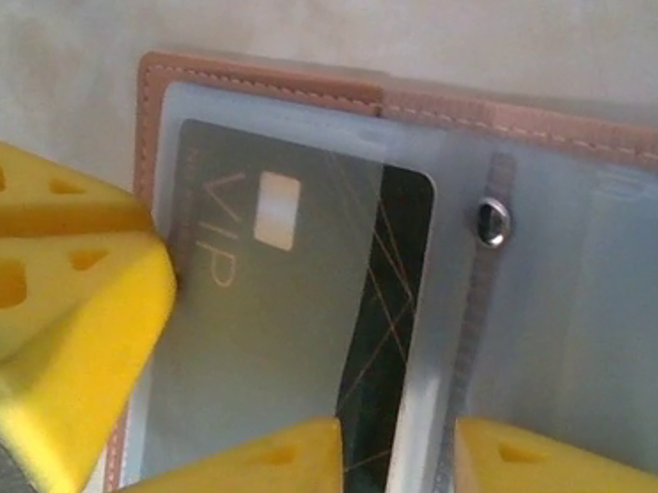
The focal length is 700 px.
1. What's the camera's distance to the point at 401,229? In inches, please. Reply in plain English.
The camera is separated from the point at 401,229 by 4.0 inches.
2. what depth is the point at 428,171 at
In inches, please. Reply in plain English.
The point at 428,171 is at a depth of 3.9 inches.
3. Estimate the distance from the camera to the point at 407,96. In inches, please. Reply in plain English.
The range from the camera to the point at 407,96 is 4.0 inches.
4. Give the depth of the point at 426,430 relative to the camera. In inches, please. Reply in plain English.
From the lens, the point at 426,430 is about 4.0 inches away.
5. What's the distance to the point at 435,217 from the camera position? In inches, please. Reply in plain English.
The point at 435,217 appears at a camera distance of 3.9 inches.
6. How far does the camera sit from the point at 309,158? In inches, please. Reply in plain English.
The photo places the point at 309,158 at a depth of 4.3 inches.
